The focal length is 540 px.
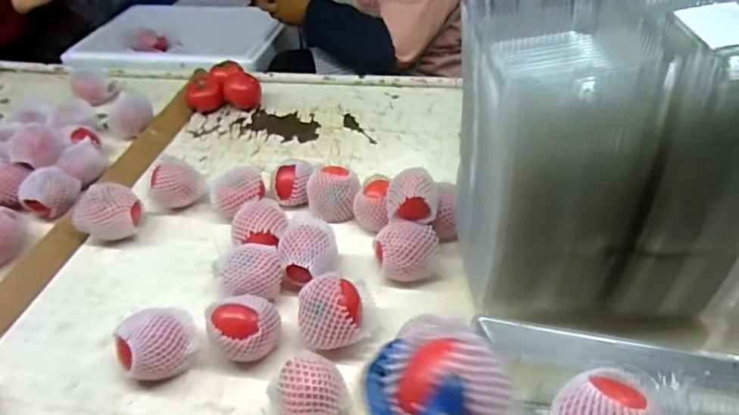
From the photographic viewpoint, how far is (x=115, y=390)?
0.66 meters

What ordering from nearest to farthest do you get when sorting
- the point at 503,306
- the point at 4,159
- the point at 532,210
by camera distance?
the point at 532,210 < the point at 503,306 < the point at 4,159

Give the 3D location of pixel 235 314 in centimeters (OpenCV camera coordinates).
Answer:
(-15.9, 12.8, 64.0)

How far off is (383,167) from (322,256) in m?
0.29

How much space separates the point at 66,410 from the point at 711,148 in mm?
749

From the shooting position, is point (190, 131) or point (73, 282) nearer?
point (73, 282)

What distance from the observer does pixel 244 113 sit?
3.671 ft

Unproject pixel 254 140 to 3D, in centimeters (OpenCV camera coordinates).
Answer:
(-22.3, -13.0, 104.7)

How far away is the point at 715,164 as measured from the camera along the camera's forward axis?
0.51 m

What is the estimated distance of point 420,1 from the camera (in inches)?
43.53

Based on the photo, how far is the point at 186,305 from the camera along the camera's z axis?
75.4cm

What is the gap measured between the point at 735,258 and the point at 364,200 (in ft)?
1.54

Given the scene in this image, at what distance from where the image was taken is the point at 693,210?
0.55m

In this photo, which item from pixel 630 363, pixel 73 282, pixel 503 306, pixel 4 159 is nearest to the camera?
pixel 630 363

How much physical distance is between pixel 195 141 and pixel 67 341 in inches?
17.89

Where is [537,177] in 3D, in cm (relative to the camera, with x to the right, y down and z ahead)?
(15.7, -2.8, 50.1)

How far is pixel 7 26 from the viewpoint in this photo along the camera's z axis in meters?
1.29

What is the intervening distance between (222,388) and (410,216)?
32.2cm

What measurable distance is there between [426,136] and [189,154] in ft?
1.48

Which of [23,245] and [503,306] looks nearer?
[503,306]

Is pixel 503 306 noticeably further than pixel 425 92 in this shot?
No

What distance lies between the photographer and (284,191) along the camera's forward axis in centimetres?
86.5

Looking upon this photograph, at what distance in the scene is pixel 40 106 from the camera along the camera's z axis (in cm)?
108.3
